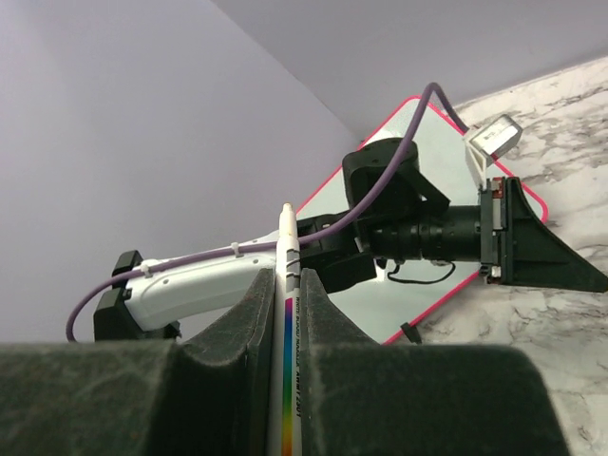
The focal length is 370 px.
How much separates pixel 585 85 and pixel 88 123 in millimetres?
894

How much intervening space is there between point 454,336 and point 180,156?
651mm

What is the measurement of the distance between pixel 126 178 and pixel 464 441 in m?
0.828

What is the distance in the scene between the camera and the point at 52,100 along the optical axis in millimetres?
688

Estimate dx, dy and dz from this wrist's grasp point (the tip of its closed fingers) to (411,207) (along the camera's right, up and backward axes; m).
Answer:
(0.104, 0.041, -0.199)

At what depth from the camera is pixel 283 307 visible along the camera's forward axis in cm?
12.3

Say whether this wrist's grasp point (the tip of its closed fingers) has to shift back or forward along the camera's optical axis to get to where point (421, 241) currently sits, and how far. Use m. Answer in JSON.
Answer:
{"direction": "forward", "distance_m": 0.208}

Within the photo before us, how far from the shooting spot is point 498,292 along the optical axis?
525 mm

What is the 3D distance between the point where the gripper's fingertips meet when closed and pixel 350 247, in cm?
22.1

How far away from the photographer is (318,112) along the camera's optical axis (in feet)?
3.423

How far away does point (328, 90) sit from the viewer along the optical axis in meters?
0.996

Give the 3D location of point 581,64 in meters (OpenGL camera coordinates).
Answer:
(0.478, 0.288, -0.640)

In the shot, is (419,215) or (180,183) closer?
(419,215)

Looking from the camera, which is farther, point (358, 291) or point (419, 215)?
point (358, 291)

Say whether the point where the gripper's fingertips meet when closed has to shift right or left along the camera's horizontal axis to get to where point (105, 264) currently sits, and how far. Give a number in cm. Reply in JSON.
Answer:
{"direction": "left", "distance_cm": 39.0}

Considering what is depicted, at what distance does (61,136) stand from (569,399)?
87.7 centimetres

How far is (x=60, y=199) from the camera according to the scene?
69.0 centimetres

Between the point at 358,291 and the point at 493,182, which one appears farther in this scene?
the point at 358,291

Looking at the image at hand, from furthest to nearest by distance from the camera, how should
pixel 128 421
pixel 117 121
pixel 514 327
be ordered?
1. pixel 117 121
2. pixel 514 327
3. pixel 128 421

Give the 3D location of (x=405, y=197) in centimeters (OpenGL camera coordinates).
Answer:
(9.0, 3.0, -33.9)

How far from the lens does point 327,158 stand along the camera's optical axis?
105.2 centimetres

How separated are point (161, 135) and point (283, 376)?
79.9 centimetres

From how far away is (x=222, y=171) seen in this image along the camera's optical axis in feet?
2.871

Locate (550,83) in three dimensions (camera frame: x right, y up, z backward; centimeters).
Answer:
(44.3, 26.7, -66.8)

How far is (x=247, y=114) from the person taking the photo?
36.07 inches

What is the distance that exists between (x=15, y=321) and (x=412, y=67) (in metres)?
0.922

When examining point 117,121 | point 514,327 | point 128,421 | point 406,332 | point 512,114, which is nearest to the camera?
point 128,421
